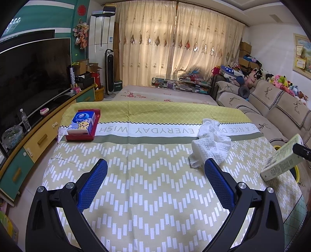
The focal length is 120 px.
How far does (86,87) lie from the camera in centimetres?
165.0

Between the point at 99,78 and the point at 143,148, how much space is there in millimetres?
2298

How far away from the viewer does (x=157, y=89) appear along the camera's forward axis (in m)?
2.330

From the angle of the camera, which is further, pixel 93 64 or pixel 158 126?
pixel 93 64

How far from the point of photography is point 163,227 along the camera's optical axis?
114mm

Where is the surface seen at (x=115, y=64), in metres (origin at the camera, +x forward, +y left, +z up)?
(2.284, 0.862, 1.398)

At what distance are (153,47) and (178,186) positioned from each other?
285.4cm

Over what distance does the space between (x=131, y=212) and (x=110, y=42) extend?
2671mm

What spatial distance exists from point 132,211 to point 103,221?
4.4 centimetres

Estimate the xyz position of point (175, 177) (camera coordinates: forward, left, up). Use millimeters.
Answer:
(184, -35, -82)

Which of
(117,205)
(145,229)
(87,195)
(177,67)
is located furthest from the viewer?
(177,67)

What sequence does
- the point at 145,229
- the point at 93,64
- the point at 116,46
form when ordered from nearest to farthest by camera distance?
the point at 145,229 < the point at 93,64 < the point at 116,46

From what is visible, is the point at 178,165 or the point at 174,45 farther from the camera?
the point at 174,45

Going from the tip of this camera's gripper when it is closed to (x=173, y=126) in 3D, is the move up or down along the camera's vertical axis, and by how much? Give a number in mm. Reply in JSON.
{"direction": "up", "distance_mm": 38}

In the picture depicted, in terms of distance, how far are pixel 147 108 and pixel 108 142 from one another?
150 mm

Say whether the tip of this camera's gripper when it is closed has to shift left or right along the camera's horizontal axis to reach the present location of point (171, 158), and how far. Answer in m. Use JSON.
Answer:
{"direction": "right", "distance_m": 0.032}

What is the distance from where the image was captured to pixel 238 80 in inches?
69.38

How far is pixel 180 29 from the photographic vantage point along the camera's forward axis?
6.372 feet

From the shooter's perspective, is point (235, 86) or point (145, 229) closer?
point (145, 229)

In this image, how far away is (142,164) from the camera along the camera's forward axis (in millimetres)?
200

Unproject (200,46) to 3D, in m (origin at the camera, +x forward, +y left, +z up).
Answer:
(2.120, -1.054, 1.856)

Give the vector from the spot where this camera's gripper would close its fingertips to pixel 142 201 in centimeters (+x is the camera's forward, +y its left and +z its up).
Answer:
(1.4, 1.6, -6.9)

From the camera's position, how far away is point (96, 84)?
197.2cm

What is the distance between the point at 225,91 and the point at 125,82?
221.3 centimetres

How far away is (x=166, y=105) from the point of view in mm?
347

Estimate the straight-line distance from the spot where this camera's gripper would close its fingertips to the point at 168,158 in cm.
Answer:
9.2

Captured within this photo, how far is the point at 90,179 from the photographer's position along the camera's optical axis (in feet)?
0.242
